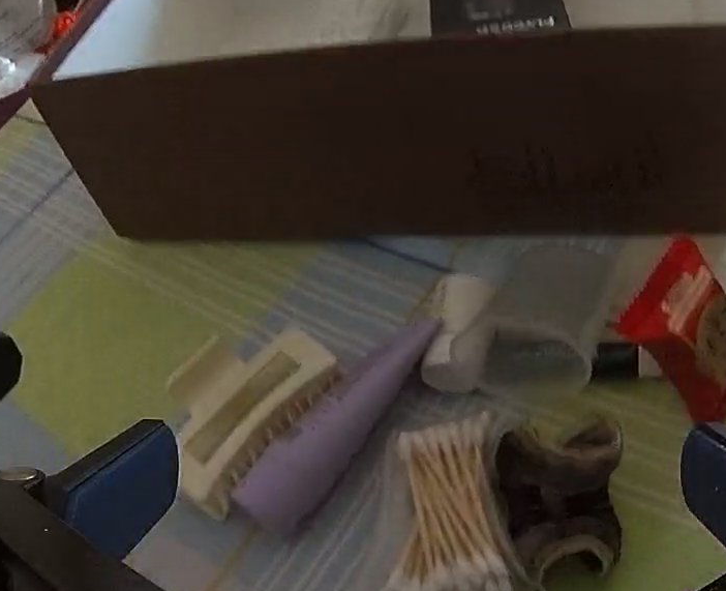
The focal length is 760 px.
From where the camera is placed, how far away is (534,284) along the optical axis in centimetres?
30.9

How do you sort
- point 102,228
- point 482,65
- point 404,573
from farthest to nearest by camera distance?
point 102,228 → point 482,65 → point 404,573

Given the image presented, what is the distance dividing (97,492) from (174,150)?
29.3cm

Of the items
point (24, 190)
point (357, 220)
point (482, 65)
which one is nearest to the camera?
point (482, 65)

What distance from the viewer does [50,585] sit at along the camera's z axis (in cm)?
7.0

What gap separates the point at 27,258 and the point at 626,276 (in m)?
0.359

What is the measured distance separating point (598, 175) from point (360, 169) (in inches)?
4.29

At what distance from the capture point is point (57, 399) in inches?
15.10

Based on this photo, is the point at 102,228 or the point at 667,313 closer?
the point at 667,313

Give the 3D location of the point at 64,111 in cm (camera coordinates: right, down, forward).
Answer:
(-15.4, -9.1, 36.7)

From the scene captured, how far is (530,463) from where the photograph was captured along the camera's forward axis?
0.254m

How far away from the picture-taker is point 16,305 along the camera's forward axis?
17.29 inches

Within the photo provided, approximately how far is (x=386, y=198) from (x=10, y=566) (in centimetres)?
30.6

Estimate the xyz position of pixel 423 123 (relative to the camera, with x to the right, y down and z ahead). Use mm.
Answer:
(25, -73, 325)

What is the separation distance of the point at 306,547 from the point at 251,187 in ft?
0.584

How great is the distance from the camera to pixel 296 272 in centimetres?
40.0

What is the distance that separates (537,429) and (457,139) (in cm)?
12.8

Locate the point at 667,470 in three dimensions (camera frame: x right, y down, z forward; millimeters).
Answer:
(117, 70, 281)

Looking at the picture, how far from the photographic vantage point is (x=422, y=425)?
1.064 feet

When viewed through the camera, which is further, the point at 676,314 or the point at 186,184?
the point at 186,184

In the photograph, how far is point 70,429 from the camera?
0.368 m

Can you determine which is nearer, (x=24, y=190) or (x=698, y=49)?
(x=698, y=49)

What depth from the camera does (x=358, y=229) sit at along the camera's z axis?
39.2cm
